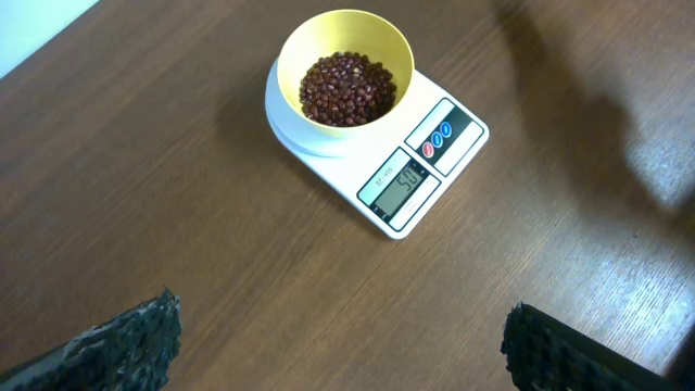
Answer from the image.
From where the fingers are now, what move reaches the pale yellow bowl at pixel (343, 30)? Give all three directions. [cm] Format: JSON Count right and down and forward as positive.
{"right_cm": -0.4, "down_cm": -6.6, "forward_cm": 30.2}
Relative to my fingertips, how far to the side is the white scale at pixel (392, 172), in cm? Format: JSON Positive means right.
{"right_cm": 4.4}
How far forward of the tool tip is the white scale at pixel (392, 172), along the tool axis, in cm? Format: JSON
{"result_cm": 25.2}
